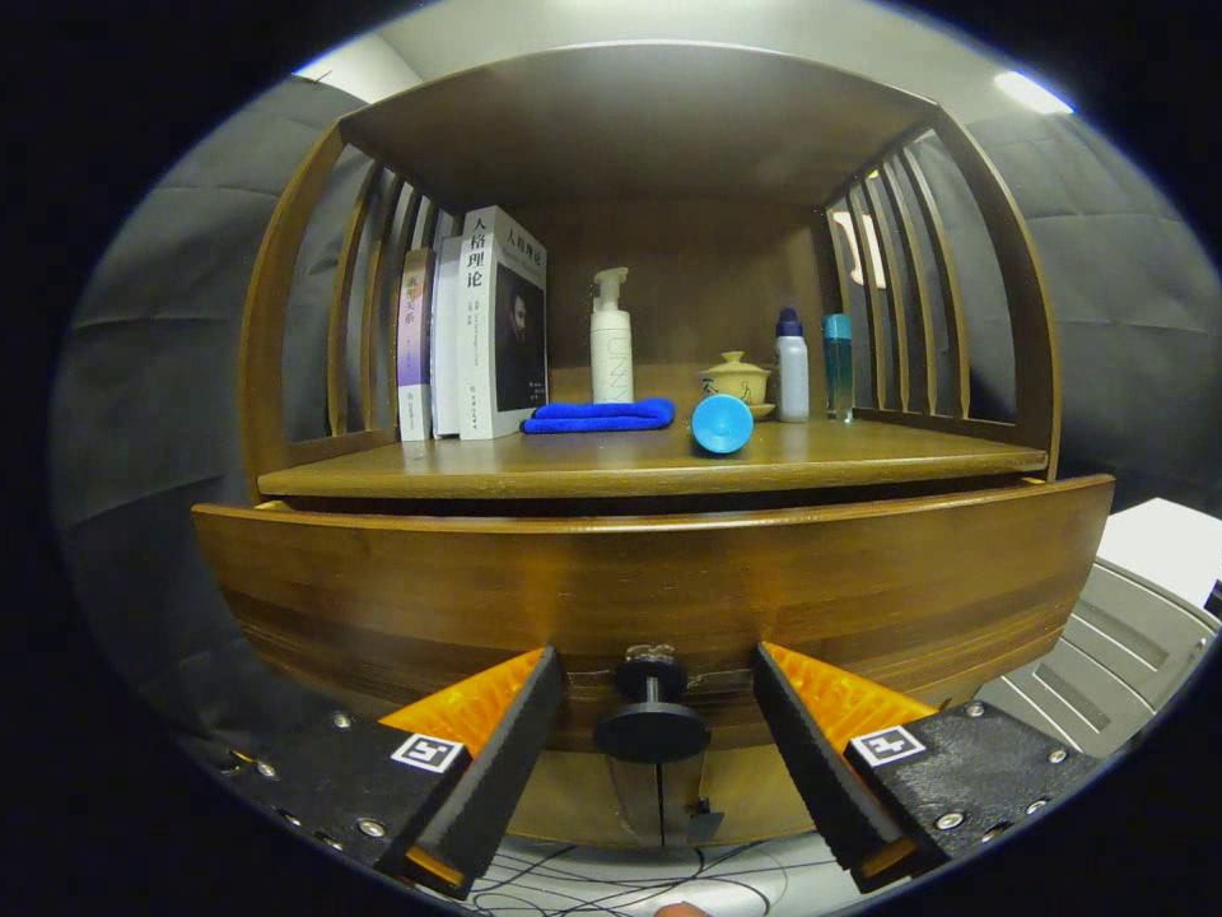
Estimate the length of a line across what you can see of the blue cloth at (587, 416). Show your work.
True size ≈ 14.3 cm
Endpoints: (527, 419), (673, 413)
Size in the image = √((673 − 527)² + (419 − 413)²) = 146 px
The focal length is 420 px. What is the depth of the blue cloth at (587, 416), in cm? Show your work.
Depth = focal length × true size / size in the image = 420 × 14.3 / 146 = 41.1 cm
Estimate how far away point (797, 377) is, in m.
0.42
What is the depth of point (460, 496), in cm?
19.7
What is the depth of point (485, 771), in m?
0.06
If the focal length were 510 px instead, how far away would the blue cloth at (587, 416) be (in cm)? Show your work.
Depth = focal length × true size / size in the image = 510 × 14.3 / 146 = 50.0 cm
